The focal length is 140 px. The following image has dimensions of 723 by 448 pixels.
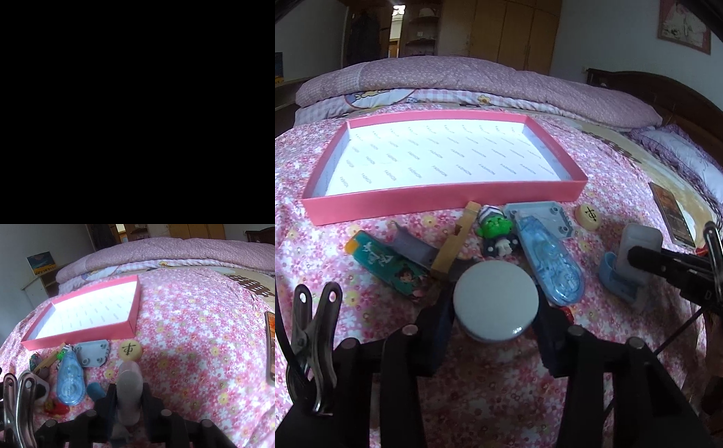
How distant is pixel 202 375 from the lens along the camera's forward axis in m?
0.13

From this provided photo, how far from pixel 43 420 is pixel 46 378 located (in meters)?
0.08

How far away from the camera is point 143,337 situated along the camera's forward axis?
0.20 m

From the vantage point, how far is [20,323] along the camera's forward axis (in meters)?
0.39

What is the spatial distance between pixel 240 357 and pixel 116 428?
16.4 cm

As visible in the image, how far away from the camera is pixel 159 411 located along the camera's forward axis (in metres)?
0.08

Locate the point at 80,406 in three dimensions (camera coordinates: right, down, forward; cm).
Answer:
(-7.0, 8.4, 13.9)

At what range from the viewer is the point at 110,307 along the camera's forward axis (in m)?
0.27

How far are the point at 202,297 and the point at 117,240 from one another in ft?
10.15

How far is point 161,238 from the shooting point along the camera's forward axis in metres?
0.70

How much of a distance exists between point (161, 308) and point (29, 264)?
198.1cm

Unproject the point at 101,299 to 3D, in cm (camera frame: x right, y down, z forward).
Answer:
(-8.6, -9.1, 31.5)

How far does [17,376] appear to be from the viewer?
203mm

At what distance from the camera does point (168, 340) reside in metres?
0.18

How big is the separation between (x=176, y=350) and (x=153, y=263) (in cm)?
69.9

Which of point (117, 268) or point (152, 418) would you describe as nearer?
point (152, 418)

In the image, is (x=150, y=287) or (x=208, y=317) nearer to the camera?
(x=208, y=317)

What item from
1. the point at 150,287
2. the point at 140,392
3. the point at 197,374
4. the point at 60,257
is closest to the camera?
the point at 140,392

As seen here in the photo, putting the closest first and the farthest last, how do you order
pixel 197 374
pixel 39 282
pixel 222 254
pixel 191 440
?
pixel 191 440 < pixel 197 374 < pixel 222 254 < pixel 39 282

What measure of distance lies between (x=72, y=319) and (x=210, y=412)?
0.31 metres

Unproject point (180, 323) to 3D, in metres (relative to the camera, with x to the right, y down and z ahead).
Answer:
(0.065, -0.020, 0.201)

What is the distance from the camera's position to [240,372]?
12.1 cm

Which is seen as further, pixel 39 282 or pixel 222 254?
pixel 39 282
